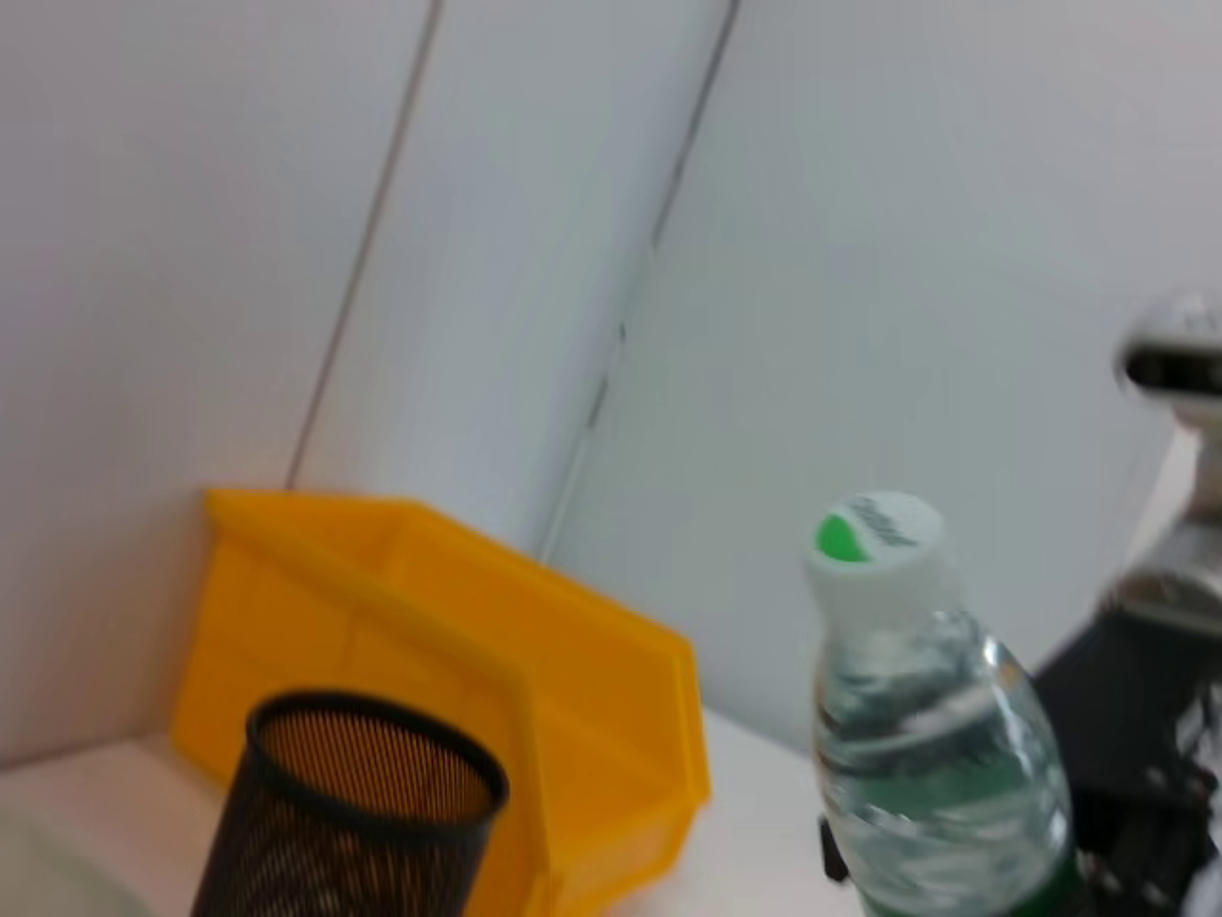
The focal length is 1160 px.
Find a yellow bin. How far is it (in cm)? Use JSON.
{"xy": [358, 593], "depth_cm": 46.0}
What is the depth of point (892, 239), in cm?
83.8
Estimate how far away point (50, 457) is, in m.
0.431
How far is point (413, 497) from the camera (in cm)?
68.3
